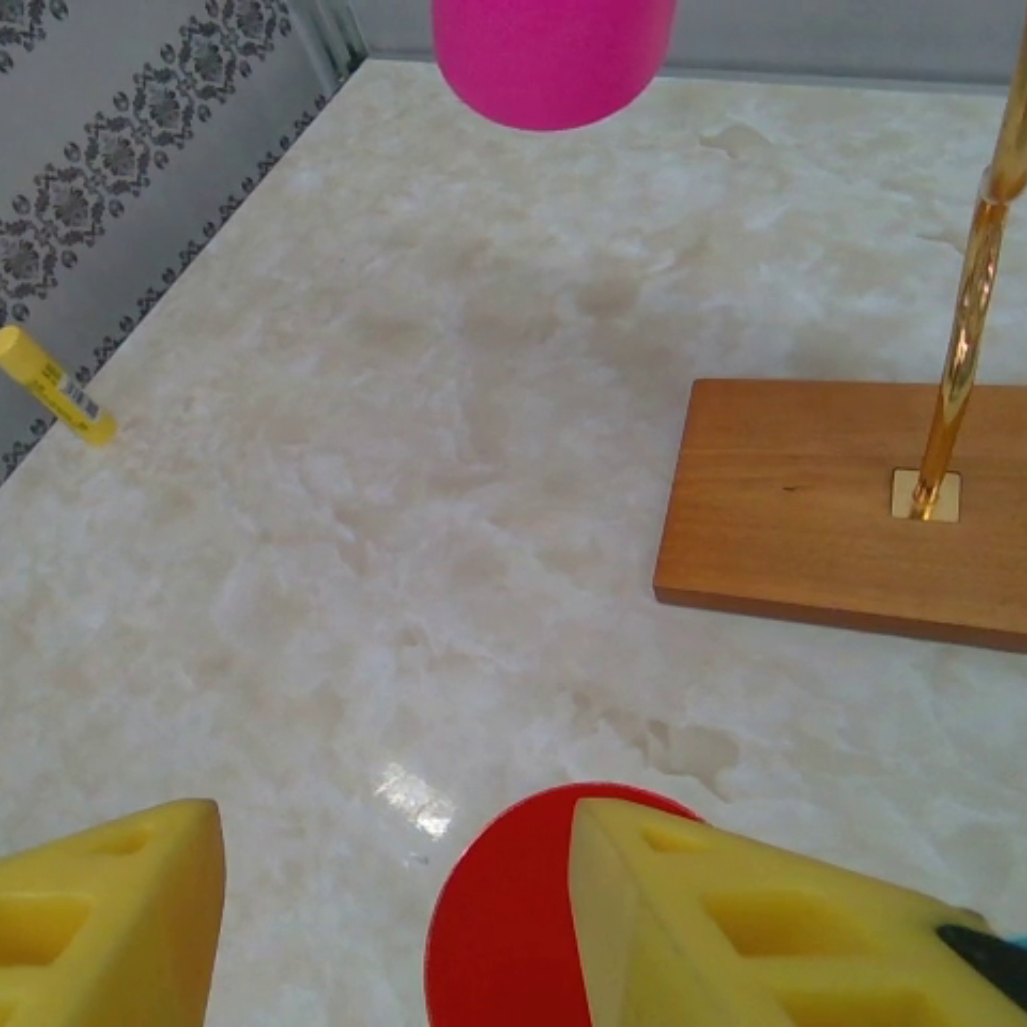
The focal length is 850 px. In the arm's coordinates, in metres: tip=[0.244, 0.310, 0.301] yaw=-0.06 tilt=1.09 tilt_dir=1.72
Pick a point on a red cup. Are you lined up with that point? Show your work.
Red cup: at (542, 942)
Where the gripper would land if lowered straight down: (675, 1013)
Offset right in the picture ~ -0.014 m
Offset up in the picture ~ 0.006 m
Picture right, in the arm's axes = (cos(yaw), sin(yaw)) = (cos(-0.06), sin(-0.06)) = (0.998, -0.060)
Picture up, in the arm's axes = (-sin(yaw), cos(yaw)) = (0.060, 0.998)
Move = offset right * picture right + offset up * picture up = -0.014 * (0.998, -0.060) + 0.006 * (0.060, 0.998) = (-0.014, 0.007) m
Target = tip + move = (0.244, 0.310) + (-0.014, 0.007) = (0.230, 0.317) m
Length of the move = sqrt((-0.014)**2 + 0.007**2) = 0.016 m
Lined up (within 0.02 m)? 0.016 < 0.02, so yes
